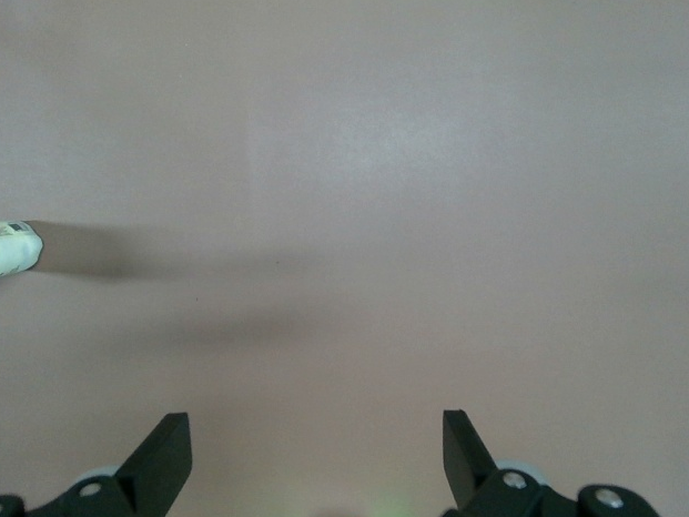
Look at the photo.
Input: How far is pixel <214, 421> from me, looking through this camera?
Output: 26.8 inches
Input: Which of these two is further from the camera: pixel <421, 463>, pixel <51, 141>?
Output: pixel <421, 463>
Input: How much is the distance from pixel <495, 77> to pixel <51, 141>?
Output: 25.0 inches
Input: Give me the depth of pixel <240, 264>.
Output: 25.2 inches
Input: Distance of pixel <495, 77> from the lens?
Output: 24.2 inches
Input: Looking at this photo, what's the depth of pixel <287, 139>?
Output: 24.2 inches
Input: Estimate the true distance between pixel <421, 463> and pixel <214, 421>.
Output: 13.6 inches
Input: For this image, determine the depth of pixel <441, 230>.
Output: 25.4 inches
